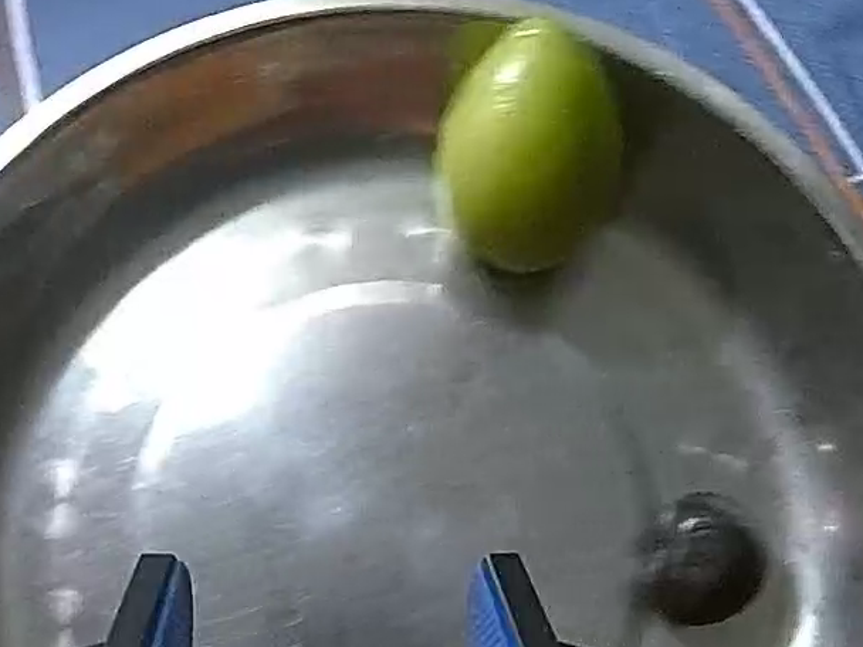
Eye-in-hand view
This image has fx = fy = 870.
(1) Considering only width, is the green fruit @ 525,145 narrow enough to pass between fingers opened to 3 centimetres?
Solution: no
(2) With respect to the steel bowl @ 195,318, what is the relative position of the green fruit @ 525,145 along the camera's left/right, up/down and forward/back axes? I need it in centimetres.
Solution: right by 6.9 / up by 3.2 / back by 3.5
